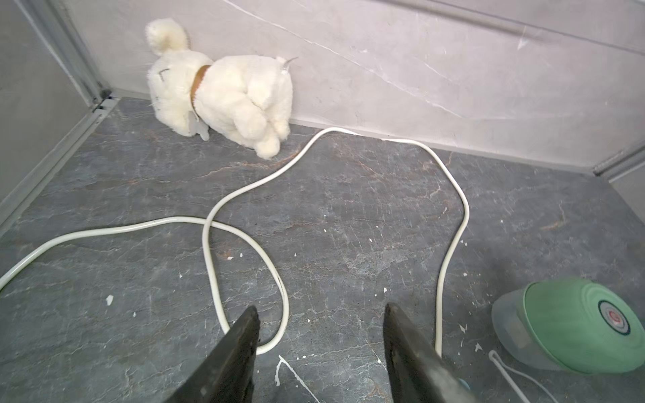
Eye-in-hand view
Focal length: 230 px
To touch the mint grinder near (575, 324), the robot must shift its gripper 25.4 centimetres right, 12.5 centimetres down and 8.3 centimetres forward.
